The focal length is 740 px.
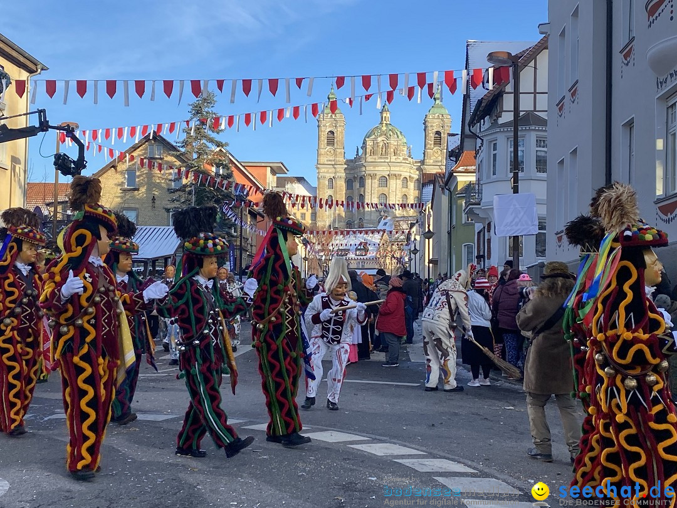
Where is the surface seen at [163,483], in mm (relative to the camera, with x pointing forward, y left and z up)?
(5320, 1265, -1654)

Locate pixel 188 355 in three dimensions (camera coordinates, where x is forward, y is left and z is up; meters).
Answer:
(5.84, 1.19, -0.80)

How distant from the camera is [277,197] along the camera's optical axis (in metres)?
6.89

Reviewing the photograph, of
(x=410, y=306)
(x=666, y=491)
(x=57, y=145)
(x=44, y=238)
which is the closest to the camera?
(x=666, y=491)

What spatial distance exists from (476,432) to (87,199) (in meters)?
4.50

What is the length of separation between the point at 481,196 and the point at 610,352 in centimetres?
2773

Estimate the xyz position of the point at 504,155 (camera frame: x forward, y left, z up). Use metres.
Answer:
(28.28, -6.36, 3.79)

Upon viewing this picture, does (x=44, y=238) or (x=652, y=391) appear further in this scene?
(x=44, y=238)

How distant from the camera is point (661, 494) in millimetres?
4078

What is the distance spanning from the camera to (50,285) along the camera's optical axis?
5445 mm

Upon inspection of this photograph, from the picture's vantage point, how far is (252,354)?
15.5 metres

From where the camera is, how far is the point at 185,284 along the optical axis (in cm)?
593

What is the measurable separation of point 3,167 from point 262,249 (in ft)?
74.9

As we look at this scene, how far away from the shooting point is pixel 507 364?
35.8ft

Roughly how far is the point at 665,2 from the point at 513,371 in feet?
19.7

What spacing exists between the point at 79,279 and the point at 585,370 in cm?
359

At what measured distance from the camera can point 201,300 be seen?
19.5 feet

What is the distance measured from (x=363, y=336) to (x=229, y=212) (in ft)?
69.3

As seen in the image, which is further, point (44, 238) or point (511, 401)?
point (511, 401)

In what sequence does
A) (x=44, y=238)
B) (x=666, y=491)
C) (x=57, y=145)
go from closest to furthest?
(x=666, y=491), (x=44, y=238), (x=57, y=145)

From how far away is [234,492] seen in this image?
16.8ft

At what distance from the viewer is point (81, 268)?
545 cm

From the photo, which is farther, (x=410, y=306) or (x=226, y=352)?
(x=410, y=306)
